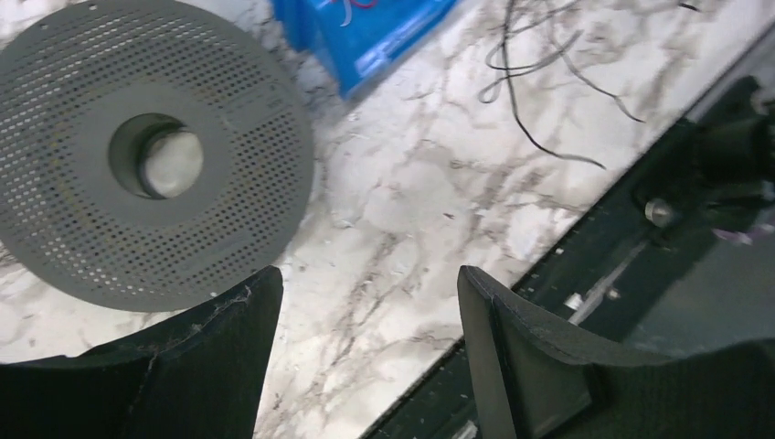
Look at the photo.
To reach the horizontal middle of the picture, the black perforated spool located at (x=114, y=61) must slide right.
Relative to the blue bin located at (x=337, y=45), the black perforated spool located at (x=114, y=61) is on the left in the image.
